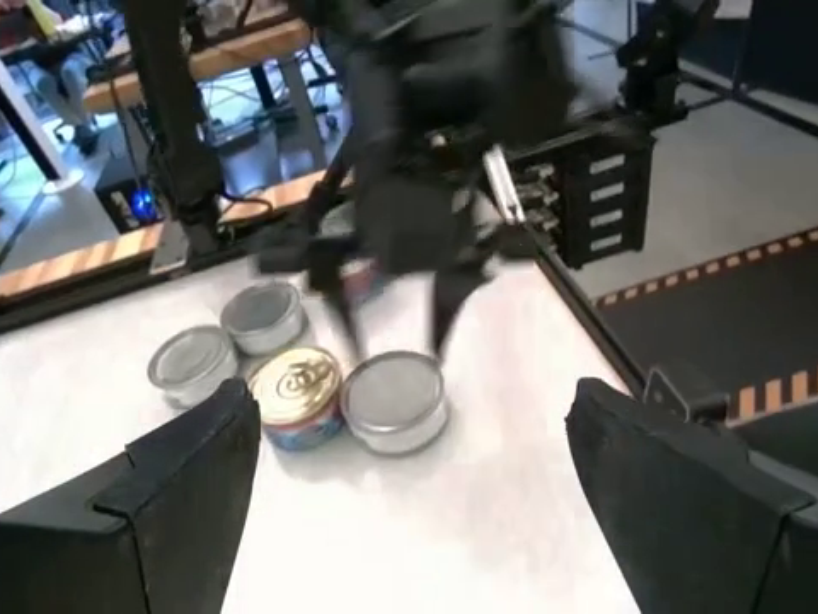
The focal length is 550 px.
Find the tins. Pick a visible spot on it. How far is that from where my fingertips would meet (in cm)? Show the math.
Where the fingertips would meet: at (412, 409), depth ~ 11.0 cm
Tins: at (297, 384), depth ~ 47.0 cm
Ahead = object depth - fingertip depth = 47.0 - 11.0 = 36.0 cm
Right of the fingertips ~ -6.5 cm
Down from the fingertips ~ 4.2 cm
Total distance = sqrt(ahead**2 + right**2 + down**2) = sqrt(36.0**2 + (-6.5)**2 + 4.2**2) = 36.8 cm
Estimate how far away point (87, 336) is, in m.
0.690
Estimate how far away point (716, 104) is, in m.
2.485
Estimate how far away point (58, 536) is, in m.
0.046
